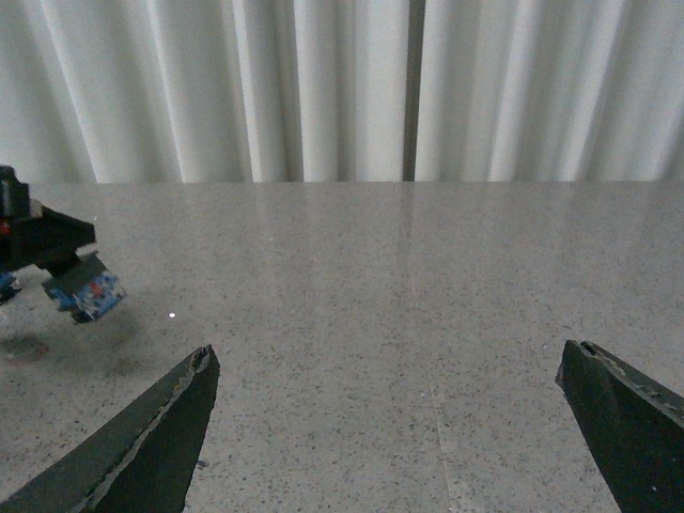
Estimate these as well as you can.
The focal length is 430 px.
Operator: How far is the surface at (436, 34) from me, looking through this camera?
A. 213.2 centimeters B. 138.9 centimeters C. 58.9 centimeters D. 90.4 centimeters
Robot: C.
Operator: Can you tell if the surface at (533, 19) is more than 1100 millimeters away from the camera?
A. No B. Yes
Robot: A.
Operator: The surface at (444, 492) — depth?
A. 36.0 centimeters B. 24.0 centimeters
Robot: B.
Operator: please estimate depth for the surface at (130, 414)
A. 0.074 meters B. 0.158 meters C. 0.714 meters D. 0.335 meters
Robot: A.
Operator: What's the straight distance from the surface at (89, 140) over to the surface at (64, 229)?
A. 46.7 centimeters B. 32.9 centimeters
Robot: A.
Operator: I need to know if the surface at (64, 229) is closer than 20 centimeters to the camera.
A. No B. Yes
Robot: A.
